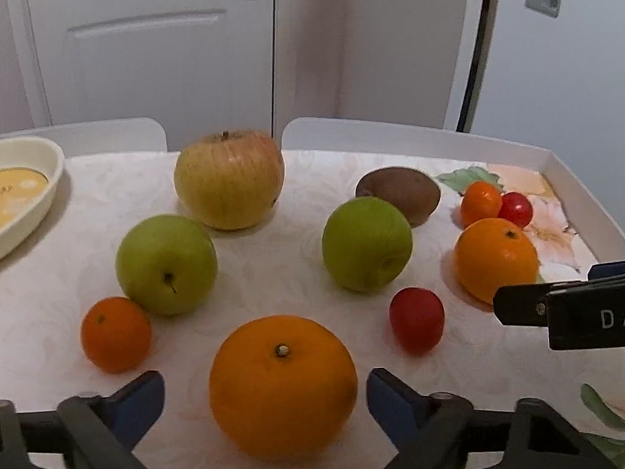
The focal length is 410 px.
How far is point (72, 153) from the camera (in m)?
0.351
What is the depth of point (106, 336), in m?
0.180
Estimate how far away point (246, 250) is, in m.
0.266
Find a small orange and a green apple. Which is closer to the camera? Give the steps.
Small orange: pixel (283, 377), depth ≈ 14.5 cm
Green apple: pixel (164, 262), depth ≈ 19.7 cm
Depths: 14.5 < 19.7
Closer to the camera: small orange
